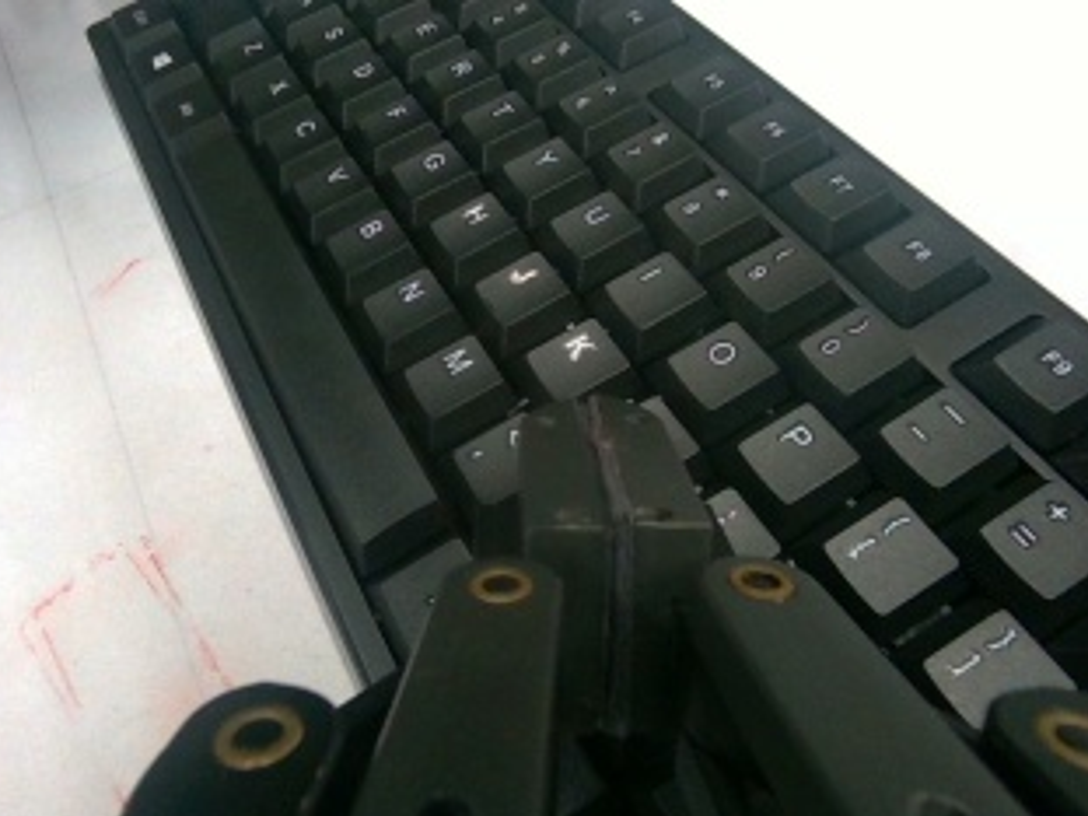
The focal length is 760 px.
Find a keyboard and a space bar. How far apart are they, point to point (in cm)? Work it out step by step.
Keyboard: pixel (509, 208), depth ~ 15.5 cm
Space bar: pixel (372, 481), depth ~ 12.4 cm
Difference across the image ~ 5.7 cm
Depth difference = 15.5 - 12.4 = 3.1 cm
Total distance = sqrt(difference across the image**2 + depth difference**2) = sqrt(5.7**2 + 3.1**2) = 6.5 cm
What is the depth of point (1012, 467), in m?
0.111
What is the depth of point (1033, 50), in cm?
18.4
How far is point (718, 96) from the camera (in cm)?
15.5
